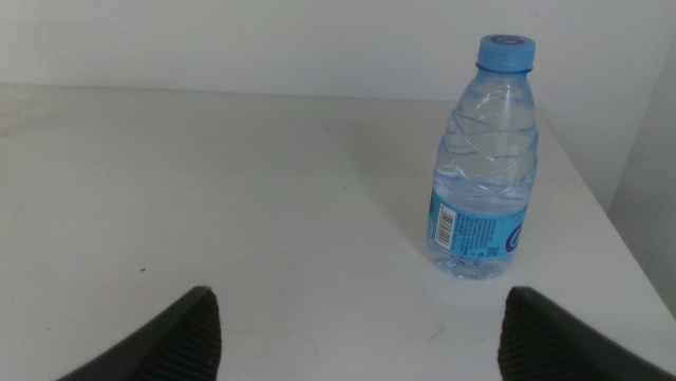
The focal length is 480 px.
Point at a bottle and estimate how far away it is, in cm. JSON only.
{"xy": [487, 155], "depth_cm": 29.5}
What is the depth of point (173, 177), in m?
0.458
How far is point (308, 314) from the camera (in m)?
0.316
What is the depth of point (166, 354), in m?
0.087
